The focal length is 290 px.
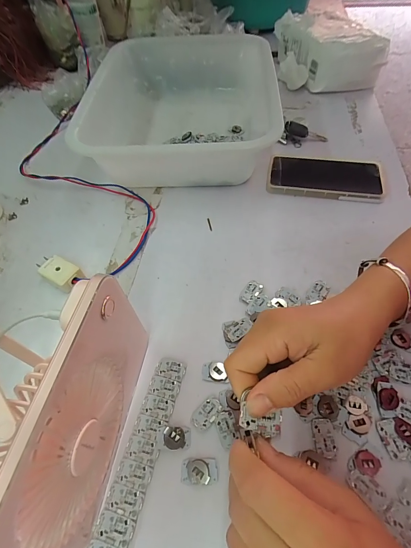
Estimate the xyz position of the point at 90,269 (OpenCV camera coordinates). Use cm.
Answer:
(-15.3, -0.6, 38.5)

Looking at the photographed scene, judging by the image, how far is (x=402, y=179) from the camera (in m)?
0.42

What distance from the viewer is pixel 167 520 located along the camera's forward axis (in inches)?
9.00

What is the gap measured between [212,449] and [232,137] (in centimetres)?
48.5

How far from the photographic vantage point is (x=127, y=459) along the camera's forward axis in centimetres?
25.1

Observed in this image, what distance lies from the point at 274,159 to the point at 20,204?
0.41 meters

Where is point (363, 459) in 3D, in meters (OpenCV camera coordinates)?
(0.132, 0.154, 0.241)

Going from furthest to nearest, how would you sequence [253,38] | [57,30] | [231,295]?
1. [57,30]
2. [253,38]
3. [231,295]

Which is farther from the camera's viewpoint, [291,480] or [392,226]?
[392,226]

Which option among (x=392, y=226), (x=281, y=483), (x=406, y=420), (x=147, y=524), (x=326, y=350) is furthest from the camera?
(x=392, y=226)

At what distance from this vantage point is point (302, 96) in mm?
594

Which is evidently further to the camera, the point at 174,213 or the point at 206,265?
the point at 174,213

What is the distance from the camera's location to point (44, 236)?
0.41 m

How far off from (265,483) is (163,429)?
5.12 inches

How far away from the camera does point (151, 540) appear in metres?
0.22

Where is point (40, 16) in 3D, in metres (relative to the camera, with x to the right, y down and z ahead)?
(-0.421, -0.659, 0.740)

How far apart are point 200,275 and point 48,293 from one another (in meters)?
0.20

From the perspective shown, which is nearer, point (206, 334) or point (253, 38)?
point (206, 334)

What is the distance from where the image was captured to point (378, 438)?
0.25 meters

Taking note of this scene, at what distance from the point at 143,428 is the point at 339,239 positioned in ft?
1.05

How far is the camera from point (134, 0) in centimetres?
73.6

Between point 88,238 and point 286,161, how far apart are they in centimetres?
32.5

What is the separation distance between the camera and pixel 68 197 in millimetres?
460
